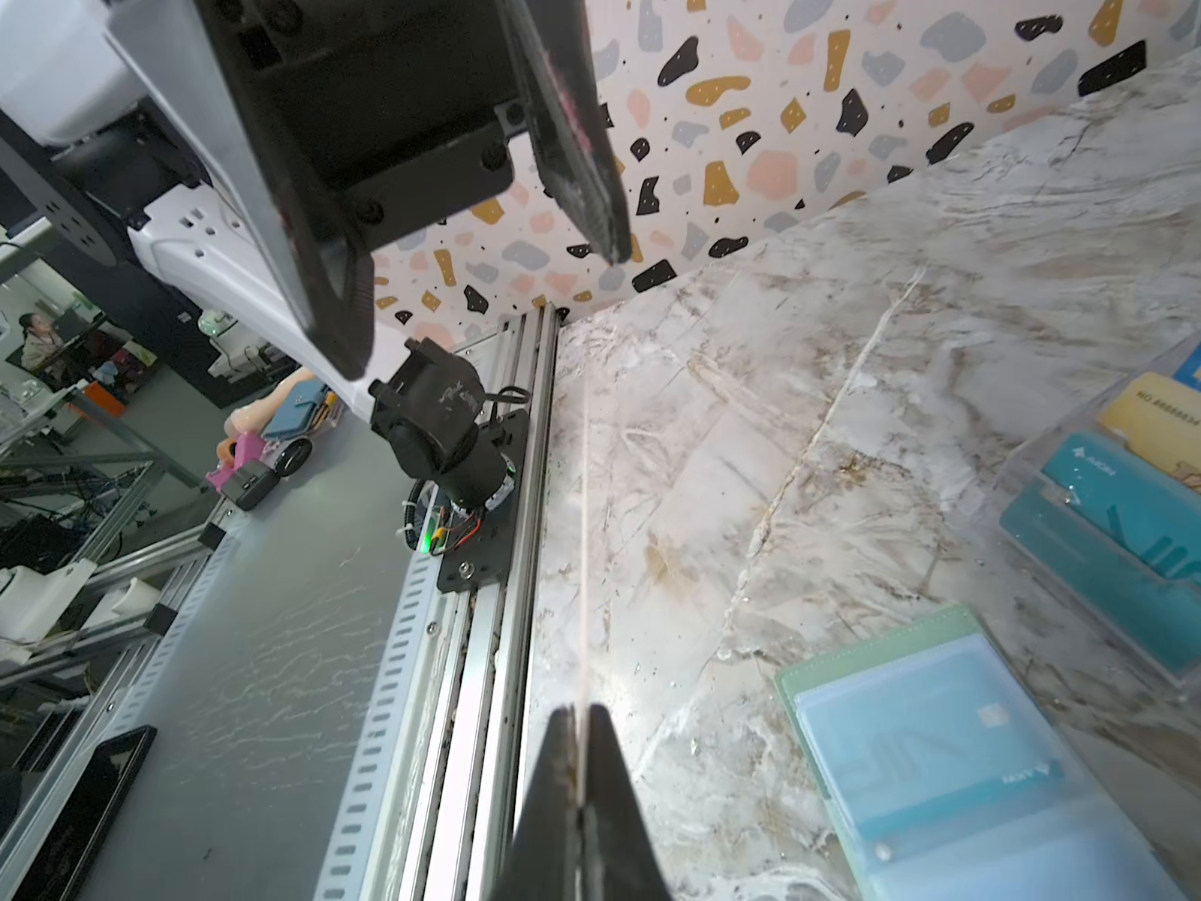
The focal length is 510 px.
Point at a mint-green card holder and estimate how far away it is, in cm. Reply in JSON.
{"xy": [922, 742], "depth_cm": 23.2}
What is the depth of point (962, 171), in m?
0.492
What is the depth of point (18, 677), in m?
0.695
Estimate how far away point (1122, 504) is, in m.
0.228
